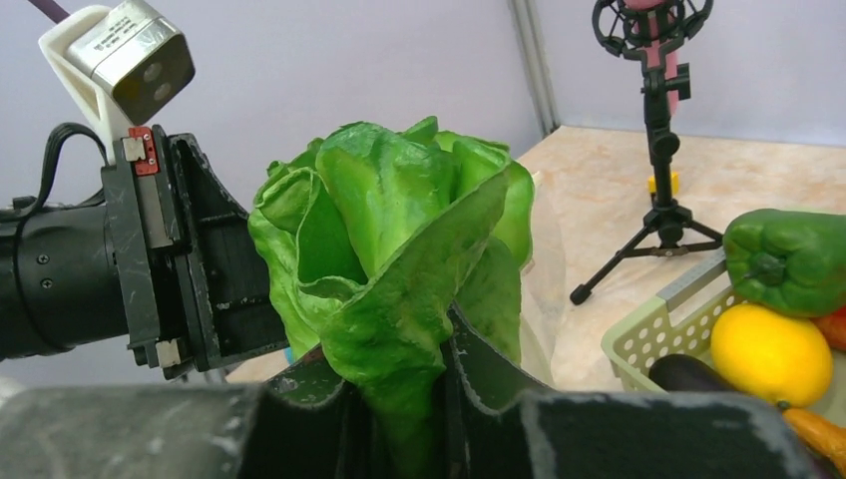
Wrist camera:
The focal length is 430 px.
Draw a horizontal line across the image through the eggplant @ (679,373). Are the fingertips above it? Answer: Yep.
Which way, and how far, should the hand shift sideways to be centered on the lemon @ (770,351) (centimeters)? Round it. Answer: It comes to 23 cm right.
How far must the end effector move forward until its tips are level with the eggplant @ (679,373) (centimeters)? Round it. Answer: Still 4 cm.
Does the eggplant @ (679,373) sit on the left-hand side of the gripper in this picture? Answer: nope
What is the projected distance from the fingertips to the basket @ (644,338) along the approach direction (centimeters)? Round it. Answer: The basket @ (644,338) is 7 cm ahead.
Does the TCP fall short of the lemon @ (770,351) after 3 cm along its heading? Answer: yep
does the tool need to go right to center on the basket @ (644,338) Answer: yep
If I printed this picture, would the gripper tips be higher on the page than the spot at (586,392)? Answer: Yep.
